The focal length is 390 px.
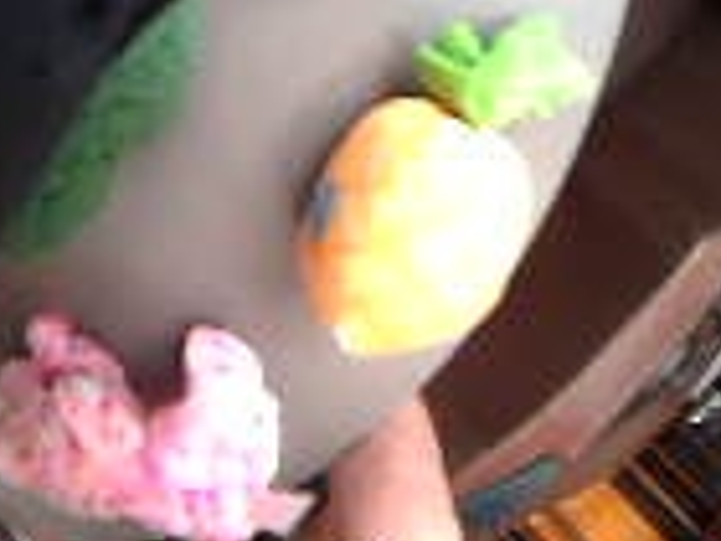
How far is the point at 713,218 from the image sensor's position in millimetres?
483

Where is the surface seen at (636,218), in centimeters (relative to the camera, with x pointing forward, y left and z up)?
(59.8, -50.4, 7.8)

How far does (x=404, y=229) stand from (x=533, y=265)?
0.683 m

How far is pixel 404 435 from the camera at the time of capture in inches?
14.78

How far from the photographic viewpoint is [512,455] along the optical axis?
28.03 inches

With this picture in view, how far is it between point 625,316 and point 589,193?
281 mm

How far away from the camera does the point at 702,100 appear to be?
549mm

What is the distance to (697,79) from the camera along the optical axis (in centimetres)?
57.0

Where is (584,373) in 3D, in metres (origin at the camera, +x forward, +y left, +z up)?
(0.595, -0.364, -0.196)

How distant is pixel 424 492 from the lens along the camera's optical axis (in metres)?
0.334

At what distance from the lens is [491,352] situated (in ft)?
2.404

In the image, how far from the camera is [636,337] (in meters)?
0.594

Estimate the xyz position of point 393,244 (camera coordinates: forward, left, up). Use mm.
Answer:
(134, -11, 9)

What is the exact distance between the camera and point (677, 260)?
0.516 m
